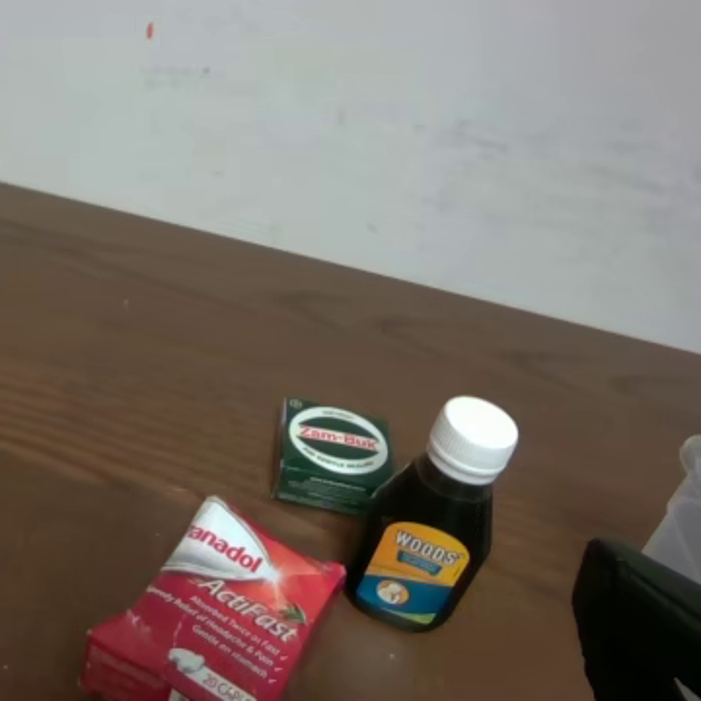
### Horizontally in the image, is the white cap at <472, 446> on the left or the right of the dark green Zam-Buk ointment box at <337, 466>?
right

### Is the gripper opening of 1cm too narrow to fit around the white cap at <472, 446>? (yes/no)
yes

